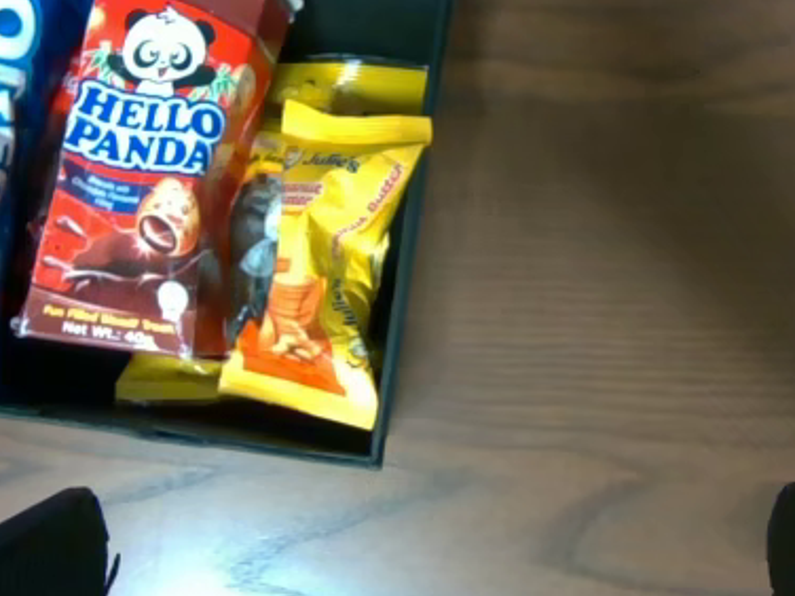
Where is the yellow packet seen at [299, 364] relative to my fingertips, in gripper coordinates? left by 4.7 centimeters, then down by 5.5 centimeters, then forward by 14.0 centimeters
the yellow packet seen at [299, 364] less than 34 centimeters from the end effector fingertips yes
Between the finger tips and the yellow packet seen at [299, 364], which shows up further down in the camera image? the finger tips
